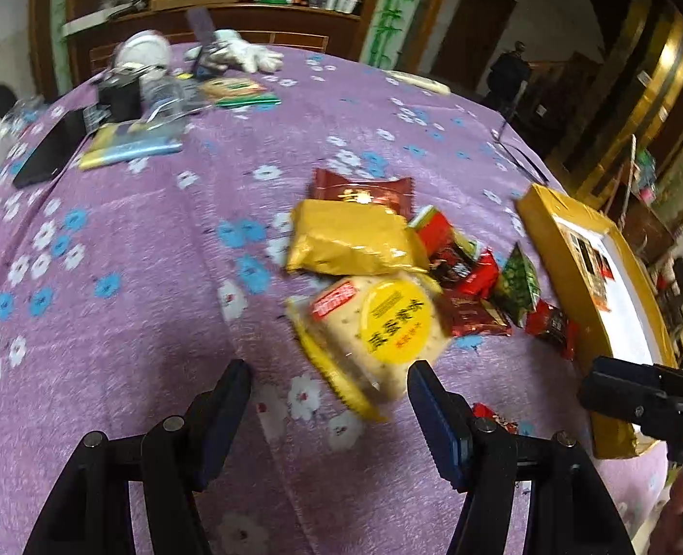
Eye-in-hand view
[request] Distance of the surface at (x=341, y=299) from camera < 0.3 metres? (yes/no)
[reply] yes
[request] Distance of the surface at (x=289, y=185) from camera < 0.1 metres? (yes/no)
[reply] no
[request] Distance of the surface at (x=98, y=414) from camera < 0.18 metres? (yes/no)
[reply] yes
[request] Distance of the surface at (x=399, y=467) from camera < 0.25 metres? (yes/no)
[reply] yes
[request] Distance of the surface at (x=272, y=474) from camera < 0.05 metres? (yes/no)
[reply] no
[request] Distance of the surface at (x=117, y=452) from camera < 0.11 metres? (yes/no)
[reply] yes
